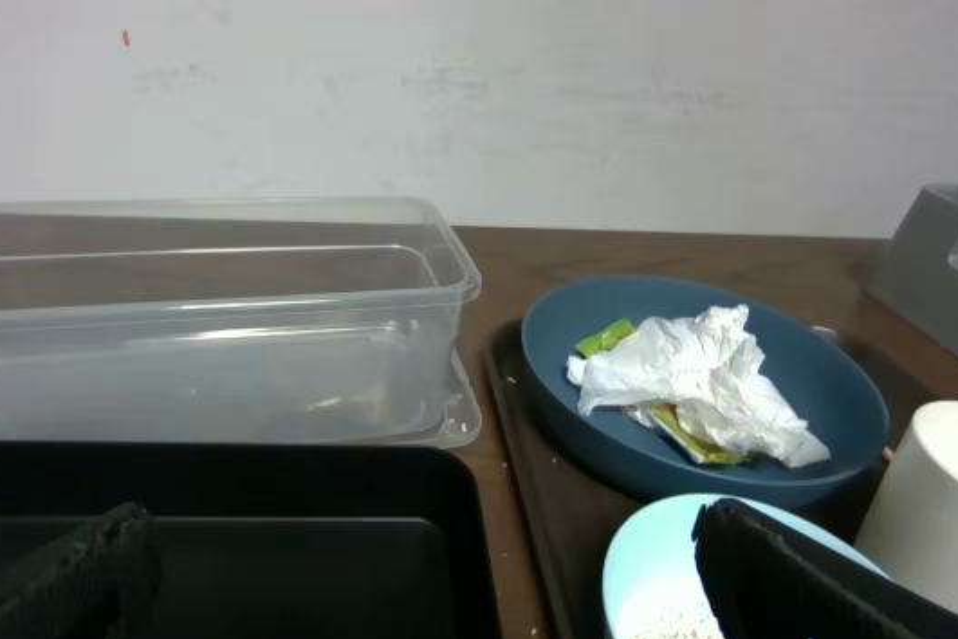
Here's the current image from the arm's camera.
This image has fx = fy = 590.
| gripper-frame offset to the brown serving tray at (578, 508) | Right 8.0 centimeters, down 14.6 centimeters, forward 16.0 centimeters |
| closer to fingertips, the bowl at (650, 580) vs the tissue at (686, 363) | The bowl |
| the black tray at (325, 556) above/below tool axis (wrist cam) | Down 14.2 centimeters |
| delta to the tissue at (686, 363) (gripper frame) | Right 15.8 centimeters, down 10.4 centimeters, forward 23.7 centimeters |
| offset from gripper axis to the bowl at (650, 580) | Right 9.6 centimeters, down 13.3 centimeters |
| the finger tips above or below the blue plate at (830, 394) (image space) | Below |
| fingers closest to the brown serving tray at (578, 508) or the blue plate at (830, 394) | The brown serving tray |
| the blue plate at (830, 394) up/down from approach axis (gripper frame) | Down 11.1 centimeters |
